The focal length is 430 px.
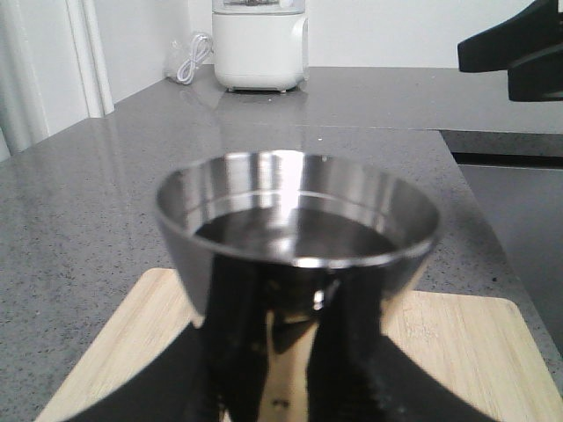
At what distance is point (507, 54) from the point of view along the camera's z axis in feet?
1.006

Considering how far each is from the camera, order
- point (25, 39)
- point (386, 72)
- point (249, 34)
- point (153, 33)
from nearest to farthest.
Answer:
point (25, 39), point (249, 34), point (153, 33), point (386, 72)

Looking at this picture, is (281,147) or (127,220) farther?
(281,147)

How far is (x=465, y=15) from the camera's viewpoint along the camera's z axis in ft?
3.761

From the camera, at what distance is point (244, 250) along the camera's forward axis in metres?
0.122

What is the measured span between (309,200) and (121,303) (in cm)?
22.7

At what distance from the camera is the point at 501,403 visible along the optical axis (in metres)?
0.235

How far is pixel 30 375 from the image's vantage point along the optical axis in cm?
27.2

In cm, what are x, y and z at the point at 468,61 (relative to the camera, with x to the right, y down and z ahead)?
(13.4, -9.5, 31.4)

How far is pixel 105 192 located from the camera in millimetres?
505

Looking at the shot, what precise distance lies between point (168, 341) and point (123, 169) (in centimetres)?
34.7

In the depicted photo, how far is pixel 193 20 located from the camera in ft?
3.877

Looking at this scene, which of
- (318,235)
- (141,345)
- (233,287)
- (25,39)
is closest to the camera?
(233,287)

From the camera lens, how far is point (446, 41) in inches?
46.48

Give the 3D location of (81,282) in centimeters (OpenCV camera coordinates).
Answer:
(-16.4, 7.3, 35.7)

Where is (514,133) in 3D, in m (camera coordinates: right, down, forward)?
(0.376, -0.098, 0.709)

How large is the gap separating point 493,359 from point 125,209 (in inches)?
14.53

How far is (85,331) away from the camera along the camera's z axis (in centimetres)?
30.7

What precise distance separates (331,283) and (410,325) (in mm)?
246

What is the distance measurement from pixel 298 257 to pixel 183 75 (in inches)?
38.34

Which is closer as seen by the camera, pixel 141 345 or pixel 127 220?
pixel 141 345

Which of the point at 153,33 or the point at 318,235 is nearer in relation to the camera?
the point at 318,235

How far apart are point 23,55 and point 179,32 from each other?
1.745 ft
